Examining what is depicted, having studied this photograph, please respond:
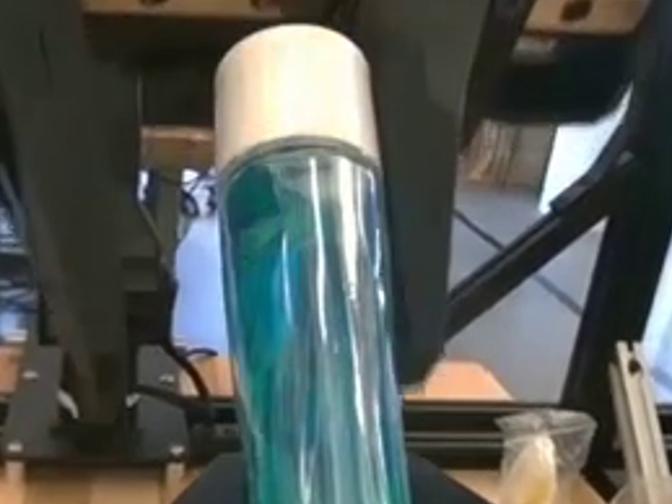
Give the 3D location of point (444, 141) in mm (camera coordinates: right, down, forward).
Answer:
(15, -15, 123)

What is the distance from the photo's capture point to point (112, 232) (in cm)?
10.5

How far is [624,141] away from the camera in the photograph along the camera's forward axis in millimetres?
578

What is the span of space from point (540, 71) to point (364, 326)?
0.114 m

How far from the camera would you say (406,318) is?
0.110 metres

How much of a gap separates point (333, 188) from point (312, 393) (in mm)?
27

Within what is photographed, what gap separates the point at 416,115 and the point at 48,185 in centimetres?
5.3

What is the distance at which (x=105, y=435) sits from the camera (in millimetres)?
551

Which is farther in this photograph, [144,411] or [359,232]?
[144,411]

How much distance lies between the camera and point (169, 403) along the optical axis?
58.9cm

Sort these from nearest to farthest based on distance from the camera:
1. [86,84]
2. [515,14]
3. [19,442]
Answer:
[86,84] < [515,14] < [19,442]

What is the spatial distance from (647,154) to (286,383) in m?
0.534

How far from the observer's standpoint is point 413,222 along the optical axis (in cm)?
11.6

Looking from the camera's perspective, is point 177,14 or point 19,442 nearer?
point 177,14

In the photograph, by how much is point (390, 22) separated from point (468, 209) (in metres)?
4.604

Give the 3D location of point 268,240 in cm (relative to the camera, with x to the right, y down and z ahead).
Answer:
(-0.8, -0.1, 9.7)

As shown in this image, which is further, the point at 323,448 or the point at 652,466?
the point at 652,466

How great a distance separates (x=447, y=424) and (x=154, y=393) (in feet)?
0.760

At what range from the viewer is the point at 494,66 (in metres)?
0.158

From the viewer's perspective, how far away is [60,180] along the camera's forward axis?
0.105 metres

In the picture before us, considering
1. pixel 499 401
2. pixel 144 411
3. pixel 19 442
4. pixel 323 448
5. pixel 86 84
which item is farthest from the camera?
pixel 499 401

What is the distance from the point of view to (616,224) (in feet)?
1.949

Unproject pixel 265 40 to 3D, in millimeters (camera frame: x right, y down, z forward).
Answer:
(-10, -28, 117)
